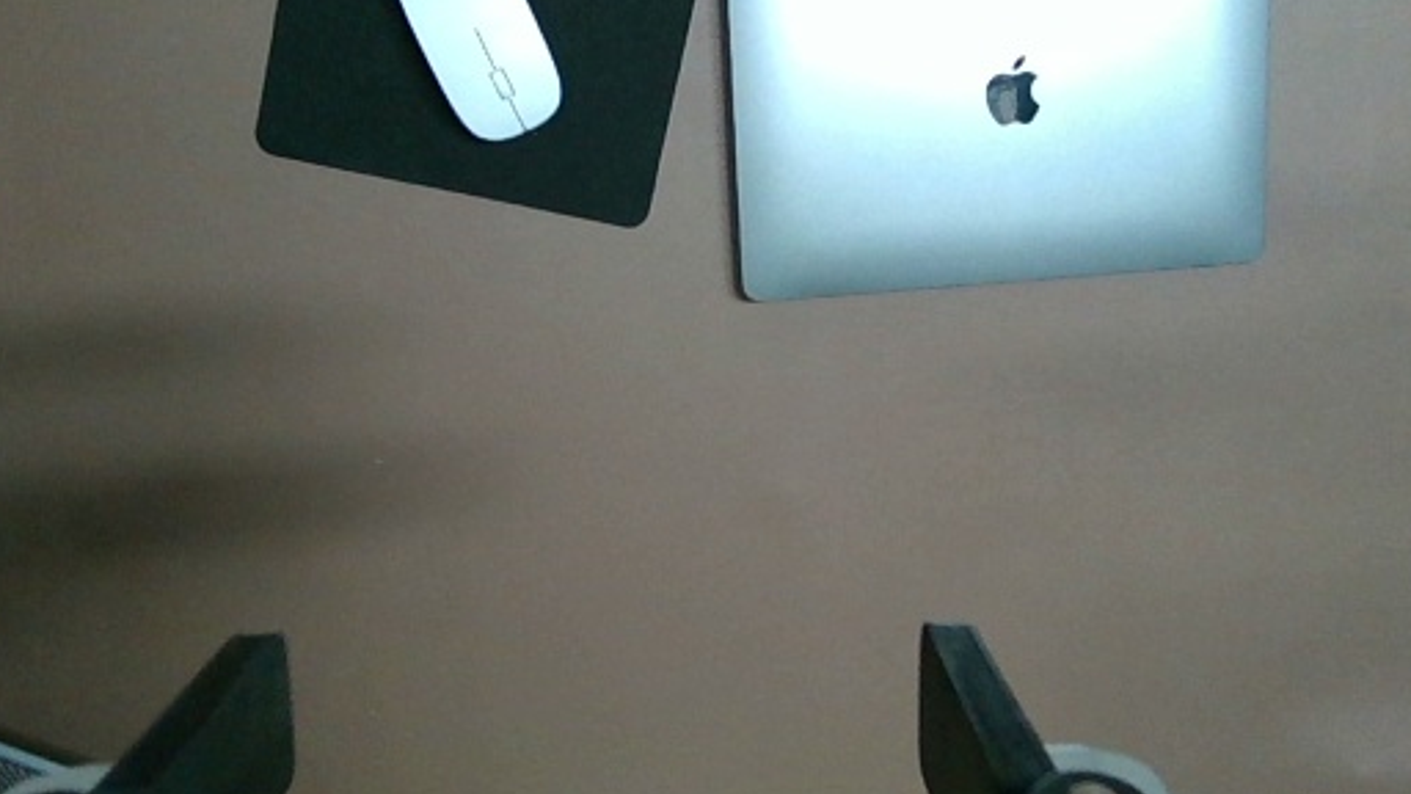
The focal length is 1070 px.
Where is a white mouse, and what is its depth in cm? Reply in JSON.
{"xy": [464, 4], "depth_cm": 52.9}
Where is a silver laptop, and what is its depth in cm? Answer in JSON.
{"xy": [996, 86], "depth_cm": 57.5}
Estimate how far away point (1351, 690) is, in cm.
66.5
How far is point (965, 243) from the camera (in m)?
0.587
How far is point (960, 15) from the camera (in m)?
0.567
